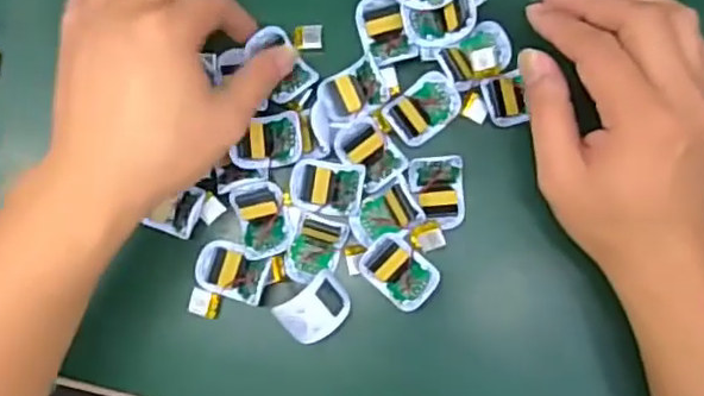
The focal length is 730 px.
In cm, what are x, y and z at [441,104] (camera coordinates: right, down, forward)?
(5.2, -5.4, 42.5)

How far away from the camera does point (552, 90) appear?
371 millimetres

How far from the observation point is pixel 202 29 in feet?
1.218

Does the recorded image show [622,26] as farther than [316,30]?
No

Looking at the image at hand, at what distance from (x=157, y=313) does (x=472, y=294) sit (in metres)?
0.209

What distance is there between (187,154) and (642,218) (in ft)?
0.710

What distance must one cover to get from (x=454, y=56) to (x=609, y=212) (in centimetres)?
13.7

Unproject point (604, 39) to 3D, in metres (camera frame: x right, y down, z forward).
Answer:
(0.122, -0.077, 0.356)

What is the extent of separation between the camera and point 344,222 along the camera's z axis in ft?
1.388

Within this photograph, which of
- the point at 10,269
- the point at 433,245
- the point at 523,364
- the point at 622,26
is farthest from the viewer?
the point at 523,364

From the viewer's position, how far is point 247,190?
1.369 ft

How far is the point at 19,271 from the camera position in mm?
321

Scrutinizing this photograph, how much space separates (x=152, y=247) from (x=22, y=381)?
0.462ft

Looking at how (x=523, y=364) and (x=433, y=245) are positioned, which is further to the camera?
(x=523, y=364)

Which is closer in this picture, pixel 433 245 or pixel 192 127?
pixel 192 127

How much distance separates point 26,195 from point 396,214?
0.638ft

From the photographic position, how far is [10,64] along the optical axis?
0.459 meters

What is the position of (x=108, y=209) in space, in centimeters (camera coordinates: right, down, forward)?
(-11.0, 0.5, 33.3)

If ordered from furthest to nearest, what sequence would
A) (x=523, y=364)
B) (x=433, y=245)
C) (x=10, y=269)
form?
(x=523, y=364)
(x=433, y=245)
(x=10, y=269)

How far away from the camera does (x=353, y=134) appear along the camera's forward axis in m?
0.425

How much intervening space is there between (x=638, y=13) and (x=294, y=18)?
0.197 meters

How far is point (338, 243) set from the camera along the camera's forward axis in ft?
1.385

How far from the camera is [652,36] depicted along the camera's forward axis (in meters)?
0.352
